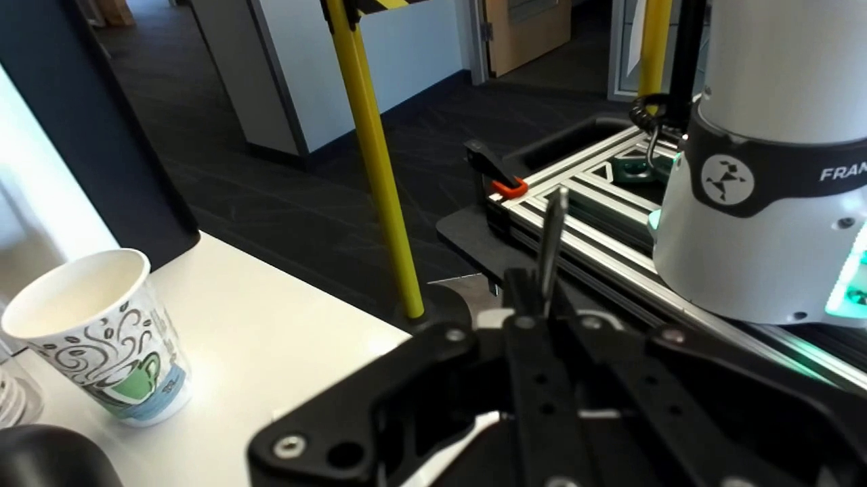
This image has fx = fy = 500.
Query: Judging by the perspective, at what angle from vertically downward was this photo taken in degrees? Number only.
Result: 55
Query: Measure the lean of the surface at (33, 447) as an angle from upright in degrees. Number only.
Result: 49
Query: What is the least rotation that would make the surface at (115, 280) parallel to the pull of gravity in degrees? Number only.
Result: 36
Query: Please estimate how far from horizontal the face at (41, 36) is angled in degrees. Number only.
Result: 89
